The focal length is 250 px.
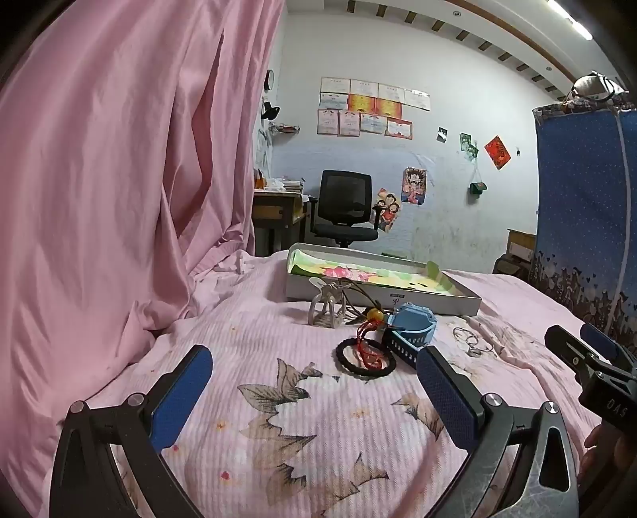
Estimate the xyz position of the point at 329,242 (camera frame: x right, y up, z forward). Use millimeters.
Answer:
(139, 343, 2357)

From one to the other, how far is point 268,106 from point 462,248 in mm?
2344

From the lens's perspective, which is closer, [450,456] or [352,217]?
[450,456]

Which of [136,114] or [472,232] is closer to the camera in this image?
[136,114]

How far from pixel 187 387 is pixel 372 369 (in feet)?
0.491

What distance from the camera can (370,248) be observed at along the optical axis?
2373 millimetres

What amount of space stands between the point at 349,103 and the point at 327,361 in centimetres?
253.7

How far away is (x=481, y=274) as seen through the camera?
731 mm

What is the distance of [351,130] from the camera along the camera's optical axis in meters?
2.048

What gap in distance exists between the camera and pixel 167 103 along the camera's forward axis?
13.14 inches

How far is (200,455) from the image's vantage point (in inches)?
4.59

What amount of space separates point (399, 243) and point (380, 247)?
0.671ft

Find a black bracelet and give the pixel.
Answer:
(364, 356)

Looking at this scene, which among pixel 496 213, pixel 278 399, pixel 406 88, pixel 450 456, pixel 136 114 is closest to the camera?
pixel 450 456

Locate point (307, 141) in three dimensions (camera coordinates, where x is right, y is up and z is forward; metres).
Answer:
(-0.069, 1.306, 2.095)

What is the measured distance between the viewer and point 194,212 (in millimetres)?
569

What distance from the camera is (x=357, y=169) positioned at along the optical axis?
2.161 m

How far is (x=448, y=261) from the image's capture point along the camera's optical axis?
2369mm
